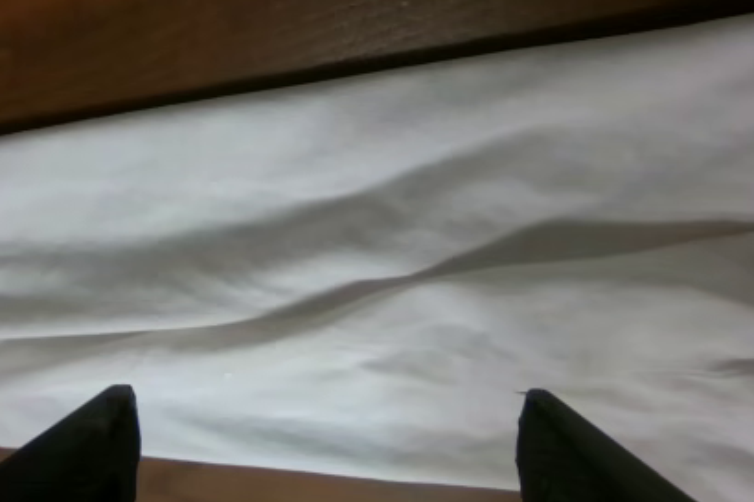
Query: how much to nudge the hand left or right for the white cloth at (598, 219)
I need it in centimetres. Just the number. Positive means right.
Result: 7.2
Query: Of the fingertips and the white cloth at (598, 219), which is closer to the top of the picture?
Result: the white cloth at (598, 219)
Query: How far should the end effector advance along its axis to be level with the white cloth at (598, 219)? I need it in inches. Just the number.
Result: 2.9
